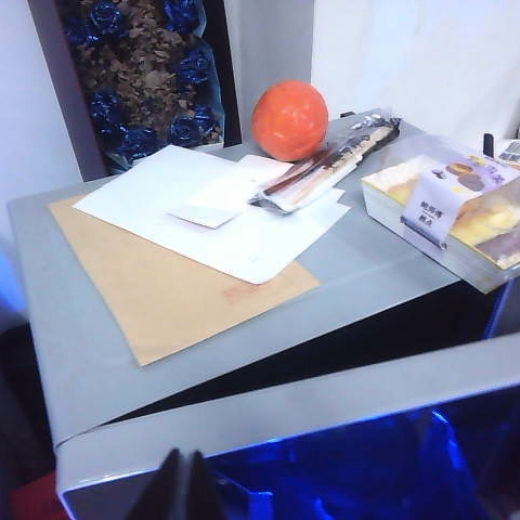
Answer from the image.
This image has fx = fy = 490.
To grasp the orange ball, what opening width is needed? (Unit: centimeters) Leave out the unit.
7.5
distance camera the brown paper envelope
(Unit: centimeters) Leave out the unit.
35.5
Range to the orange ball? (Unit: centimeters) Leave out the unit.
46.7
